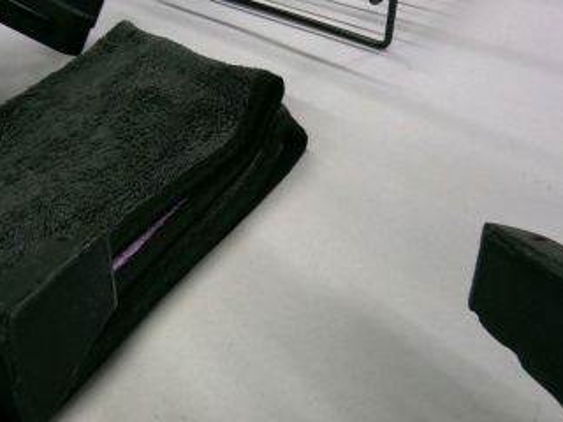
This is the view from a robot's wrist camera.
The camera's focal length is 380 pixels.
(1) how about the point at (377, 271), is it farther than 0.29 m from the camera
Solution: no
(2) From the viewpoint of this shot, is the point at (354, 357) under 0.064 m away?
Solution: no
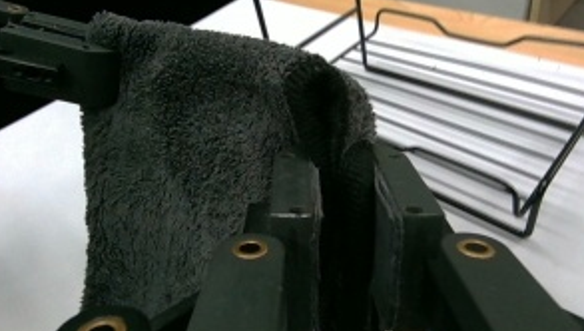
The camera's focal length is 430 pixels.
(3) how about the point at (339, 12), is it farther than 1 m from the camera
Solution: no
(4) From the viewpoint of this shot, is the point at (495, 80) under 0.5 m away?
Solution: yes
